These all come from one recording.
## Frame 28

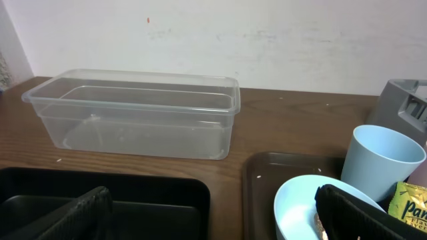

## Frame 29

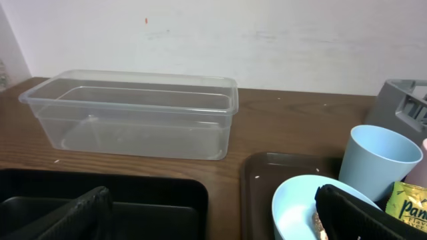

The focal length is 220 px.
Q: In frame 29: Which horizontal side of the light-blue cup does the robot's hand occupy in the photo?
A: Left.
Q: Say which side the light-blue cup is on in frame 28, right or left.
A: Right.
